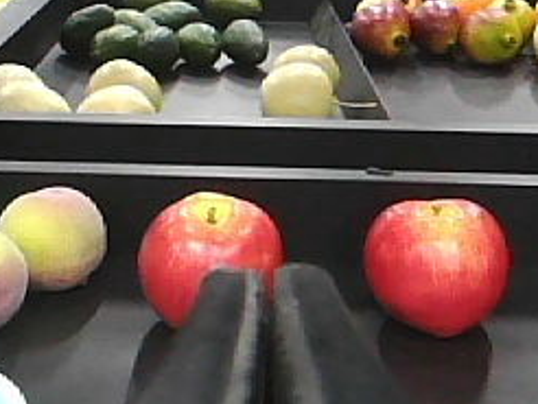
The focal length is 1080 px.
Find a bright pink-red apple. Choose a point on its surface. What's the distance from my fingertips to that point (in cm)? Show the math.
Where the fingertips would meet: at (264, 346), depth ≈ 12.0 cm
Bright pink-red apple: at (436, 252), depth ≈ 70.2 cm
Forward = object depth - fingertip depth = 70.2 - 12.0 = 58.2 cm
Right of the fingertips ≈ 11.2 cm
Down from the fingertips ≈ 8.4 cm
Straight-line distance = √(forward² + right² + down²) = √(58.2² + 11.2² + 8.4²) = 59.9 cm
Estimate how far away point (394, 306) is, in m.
0.72
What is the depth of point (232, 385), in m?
0.09
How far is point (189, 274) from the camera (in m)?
0.69
